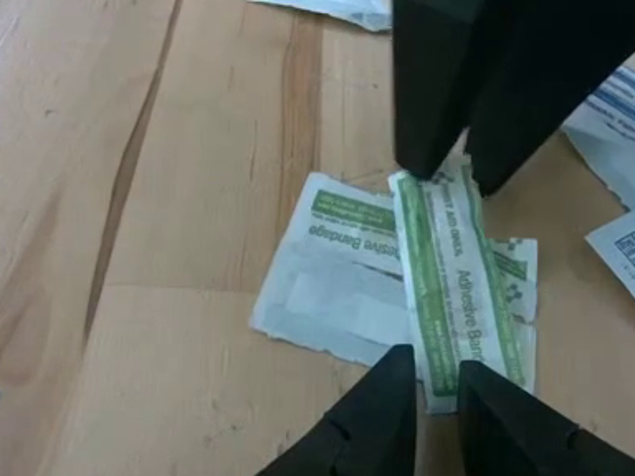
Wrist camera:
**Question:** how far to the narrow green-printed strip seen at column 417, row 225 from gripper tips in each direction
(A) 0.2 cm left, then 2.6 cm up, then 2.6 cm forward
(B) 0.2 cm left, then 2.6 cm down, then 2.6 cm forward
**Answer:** (A) 0.2 cm left, then 2.6 cm up, then 2.6 cm forward

